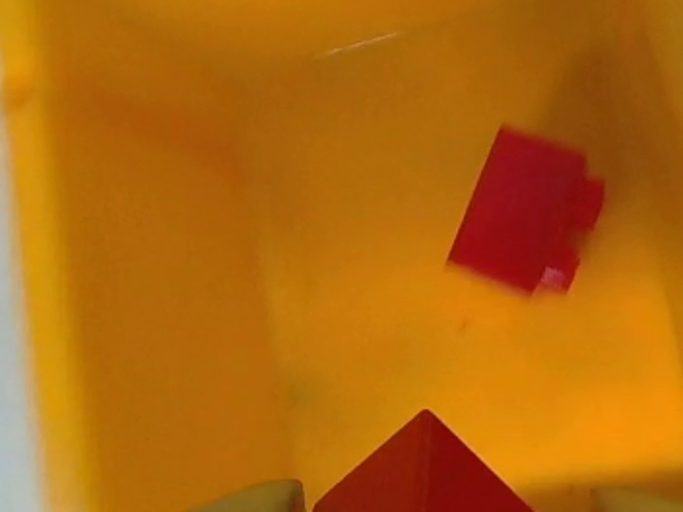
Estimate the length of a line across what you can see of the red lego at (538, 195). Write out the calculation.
Actual size ~ 3.0 cm
Opposite edges: (505, 281), (559, 144)
Apparent size = sqrt((559 - 505)**2 + (281 - 144)**2) = 147 px
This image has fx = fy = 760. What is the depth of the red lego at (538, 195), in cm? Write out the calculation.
Depth = focal length * actual size / apparent size = 760 * 3.0 / 147 = 15.5 cm
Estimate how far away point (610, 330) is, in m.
0.18
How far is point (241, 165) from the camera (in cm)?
19.3
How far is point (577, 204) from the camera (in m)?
0.16
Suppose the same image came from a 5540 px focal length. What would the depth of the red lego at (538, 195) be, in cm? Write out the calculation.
Depth = focal length * actual size / apparent size = 5540 * 3.0 / 147 = 113.1 cm
